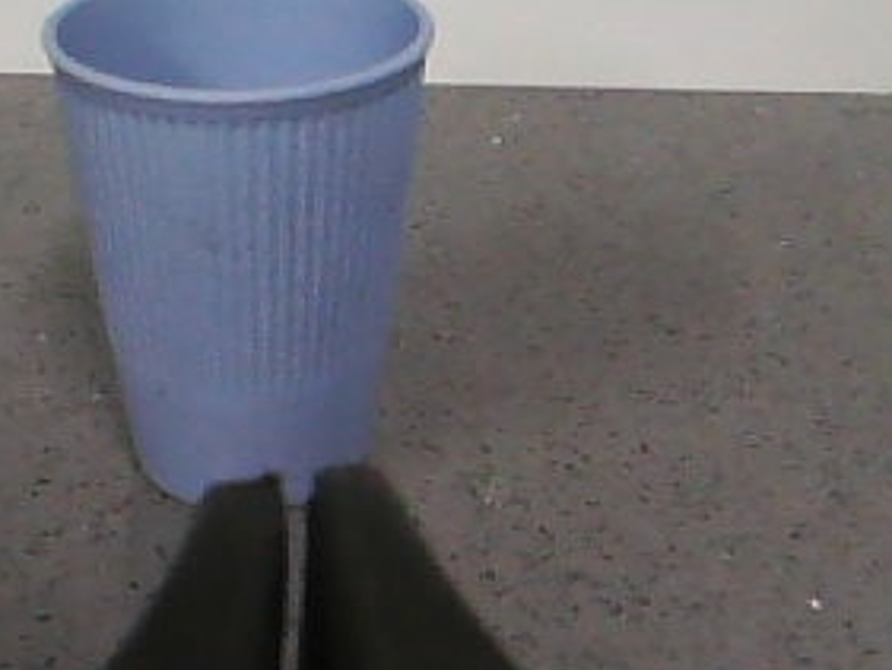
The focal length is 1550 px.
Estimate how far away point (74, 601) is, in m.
0.324
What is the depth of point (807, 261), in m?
0.455
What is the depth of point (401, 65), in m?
0.307
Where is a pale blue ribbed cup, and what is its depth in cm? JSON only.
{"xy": [239, 103], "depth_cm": 29.1}
